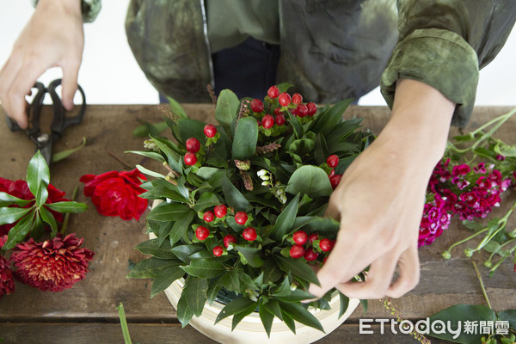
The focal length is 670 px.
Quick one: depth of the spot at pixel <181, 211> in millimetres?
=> about 655mm
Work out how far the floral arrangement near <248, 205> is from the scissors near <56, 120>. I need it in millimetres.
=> about 394mm
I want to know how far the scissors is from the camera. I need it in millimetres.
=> about 907mm
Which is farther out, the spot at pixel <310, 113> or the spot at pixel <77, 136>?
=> the spot at pixel <77, 136>
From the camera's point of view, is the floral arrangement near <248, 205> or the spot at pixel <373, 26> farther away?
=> the spot at pixel <373, 26>
